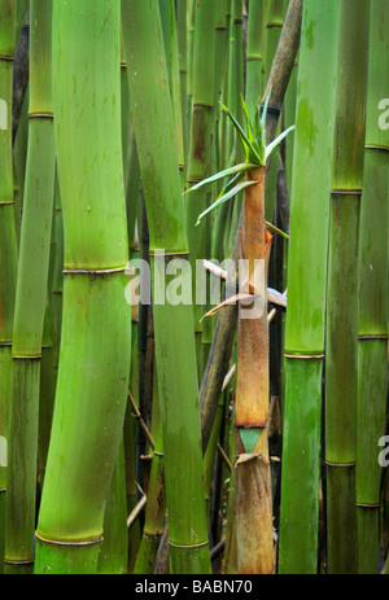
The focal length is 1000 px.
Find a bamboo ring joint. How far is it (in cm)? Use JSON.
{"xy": [69, 543], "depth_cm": 131.1}
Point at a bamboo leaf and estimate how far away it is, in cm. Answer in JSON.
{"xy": [222, 175], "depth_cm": 132.7}
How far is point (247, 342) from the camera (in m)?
1.448
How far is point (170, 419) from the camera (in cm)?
161.2
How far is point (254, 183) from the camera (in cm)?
138.8
